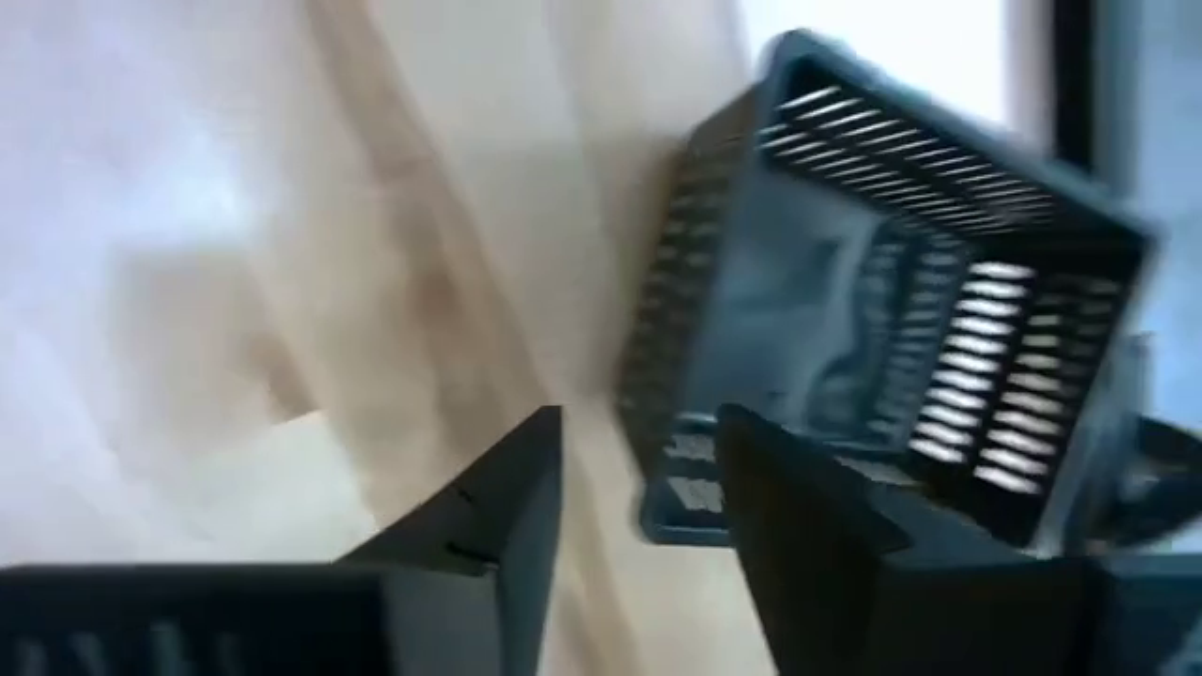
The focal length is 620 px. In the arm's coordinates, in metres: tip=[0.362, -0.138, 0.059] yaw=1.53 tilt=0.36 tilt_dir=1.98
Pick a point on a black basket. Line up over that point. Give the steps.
Black basket: pixel (883, 338)
Where the gripper would land: (548, 357)
Offset right in the picture ≈ 0.123 m
Offset up in the picture ≈ -0.003 m
Picture right, in the arm's axes = (cos(yaw), sin(yaw)) = (cos(1.53), sin(1.53)) = (0.041, 0.999)
Picture up, in the arm's axes = (-sin(yaw), cos(yaw)) = (-0.999, 0.041)
Move = offset right × picture right + offset up × picture up = 0.123 × (0.041, 0.999) + (-0.003) × (-0.999, 0.041) = (0.008, 0.123) m
Target = tip + move = (0.362, -0.138) + (0.008, 0.123) = (0.370, -0.015) m
Length of the move = √(0.008² + 0.123²) = 0.123 m
Lined up already (within 0.02 m)? 0.123 ≥ 0.02, so no
